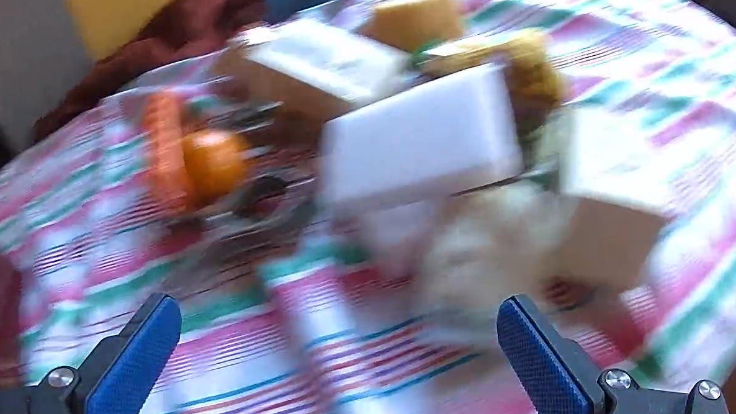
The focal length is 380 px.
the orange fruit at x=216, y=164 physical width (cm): 4.3
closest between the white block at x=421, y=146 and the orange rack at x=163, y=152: white block
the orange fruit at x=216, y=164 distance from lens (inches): 9.3
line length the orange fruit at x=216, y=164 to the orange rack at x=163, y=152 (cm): 4.0
